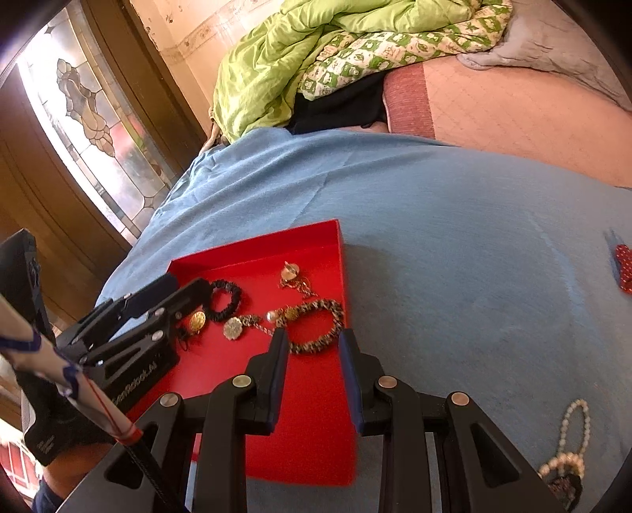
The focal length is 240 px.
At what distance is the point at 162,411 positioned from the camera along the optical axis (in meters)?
0.058

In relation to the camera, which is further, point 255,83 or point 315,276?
point 255,83

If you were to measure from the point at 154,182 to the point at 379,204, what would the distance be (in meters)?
0.945

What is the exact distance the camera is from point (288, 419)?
17.0cm

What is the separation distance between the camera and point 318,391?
17.9cm

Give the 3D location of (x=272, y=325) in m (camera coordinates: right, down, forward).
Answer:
(-0.038, 0.051, 0.230)

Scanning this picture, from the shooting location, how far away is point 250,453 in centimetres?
15.7

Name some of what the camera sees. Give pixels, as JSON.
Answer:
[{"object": "leopard-print beaded bracelet", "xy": [322, 333]}, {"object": "pearl necklace", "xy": [568, 439]}]

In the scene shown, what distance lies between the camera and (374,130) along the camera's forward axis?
0.465 metres

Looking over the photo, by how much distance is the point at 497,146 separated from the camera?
12.25 inches

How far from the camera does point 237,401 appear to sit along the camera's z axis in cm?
6.9

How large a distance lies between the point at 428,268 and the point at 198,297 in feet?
0.673

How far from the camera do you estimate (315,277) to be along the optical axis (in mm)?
252

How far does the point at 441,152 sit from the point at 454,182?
10.5cm

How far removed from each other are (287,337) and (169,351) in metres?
0.062

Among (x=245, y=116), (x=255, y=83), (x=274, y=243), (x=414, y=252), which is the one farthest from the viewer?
(x=245, y=116)

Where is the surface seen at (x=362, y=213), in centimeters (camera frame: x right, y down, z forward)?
(6.4, -7.5, 29.7)

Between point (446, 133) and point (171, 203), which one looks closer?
point (446, 133)
